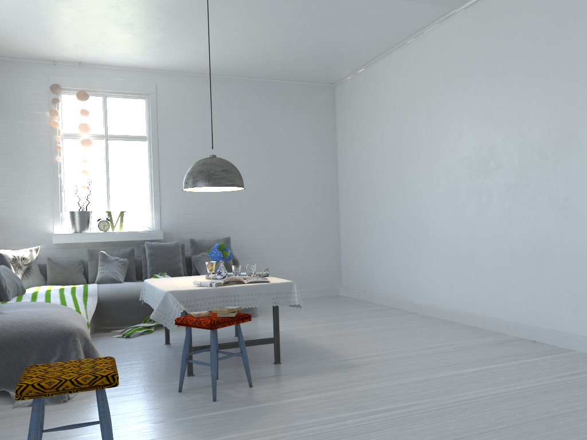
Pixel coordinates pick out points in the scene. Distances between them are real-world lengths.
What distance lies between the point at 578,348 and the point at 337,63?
5.17 metres

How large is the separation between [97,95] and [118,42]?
121 cm

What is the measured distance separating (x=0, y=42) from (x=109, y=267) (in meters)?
3.17

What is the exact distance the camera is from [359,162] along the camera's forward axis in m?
8.16

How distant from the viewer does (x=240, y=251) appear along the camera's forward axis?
8.24 meters

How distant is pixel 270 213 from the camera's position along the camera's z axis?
333 inches

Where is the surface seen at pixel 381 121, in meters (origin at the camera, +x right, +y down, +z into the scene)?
(1.30, -1.60, 7.52)

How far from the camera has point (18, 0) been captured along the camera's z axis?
17.5 ft

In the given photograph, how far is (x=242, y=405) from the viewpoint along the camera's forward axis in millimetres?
3430

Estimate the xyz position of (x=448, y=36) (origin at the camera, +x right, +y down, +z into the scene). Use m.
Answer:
(1.86, -2.31, 6.08)

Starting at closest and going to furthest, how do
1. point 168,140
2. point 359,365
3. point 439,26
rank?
1. point 359,365
2. point 439,26
3. point 168,140

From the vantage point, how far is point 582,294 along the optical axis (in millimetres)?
4537

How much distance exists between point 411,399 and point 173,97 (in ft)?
19.9

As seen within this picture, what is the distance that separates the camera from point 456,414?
3.15 m

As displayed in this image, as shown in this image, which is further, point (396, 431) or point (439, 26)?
point (439, 26)

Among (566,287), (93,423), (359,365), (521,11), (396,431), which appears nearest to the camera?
(93,423)

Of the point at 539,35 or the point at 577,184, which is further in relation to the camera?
the point at 539,35

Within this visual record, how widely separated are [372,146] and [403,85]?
111cm

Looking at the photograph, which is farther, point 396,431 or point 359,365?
point 359,365

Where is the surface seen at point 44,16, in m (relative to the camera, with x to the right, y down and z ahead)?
(-2.81, -2.41, 5.74)

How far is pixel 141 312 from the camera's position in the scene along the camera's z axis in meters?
6.32

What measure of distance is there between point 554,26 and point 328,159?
4570 millimetres

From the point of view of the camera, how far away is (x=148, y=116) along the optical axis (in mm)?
7753
